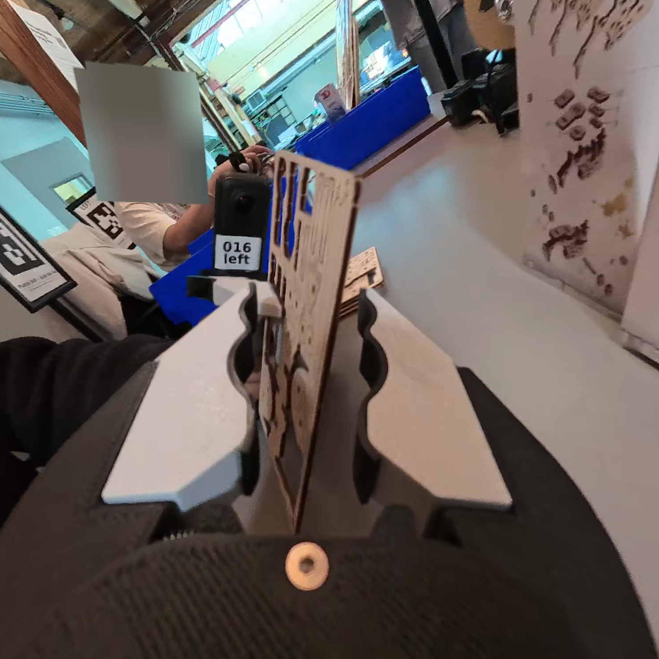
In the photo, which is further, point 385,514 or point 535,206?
point 535,206

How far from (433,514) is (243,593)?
3.5 centimetres

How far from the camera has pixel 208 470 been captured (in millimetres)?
66

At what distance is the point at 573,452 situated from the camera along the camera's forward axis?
0.151 m

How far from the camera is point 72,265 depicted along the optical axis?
117.6 centimetres

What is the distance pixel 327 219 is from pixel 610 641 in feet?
0.356

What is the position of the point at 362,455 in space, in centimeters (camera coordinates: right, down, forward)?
(0.6, 2.6, 7.6)

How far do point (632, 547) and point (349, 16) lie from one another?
126.6 centimetres

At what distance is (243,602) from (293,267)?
12.3cm

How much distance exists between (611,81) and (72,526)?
220 millimetres

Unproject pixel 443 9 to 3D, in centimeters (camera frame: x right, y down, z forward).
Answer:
(53.0, -151.5, 166.9)

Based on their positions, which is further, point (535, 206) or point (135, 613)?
point (535, 206)

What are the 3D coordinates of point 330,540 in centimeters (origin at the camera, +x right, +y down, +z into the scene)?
(0.0, 3.1, 5.4)

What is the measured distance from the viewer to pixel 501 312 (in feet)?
0.760

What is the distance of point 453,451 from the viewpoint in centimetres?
7.2

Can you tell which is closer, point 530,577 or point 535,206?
point 530,577

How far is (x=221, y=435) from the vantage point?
0.073 m

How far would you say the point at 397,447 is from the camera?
7.3 cm

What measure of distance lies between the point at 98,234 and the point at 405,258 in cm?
157.5

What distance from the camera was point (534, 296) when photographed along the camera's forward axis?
22.7cm

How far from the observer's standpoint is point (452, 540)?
6.3 centimetres
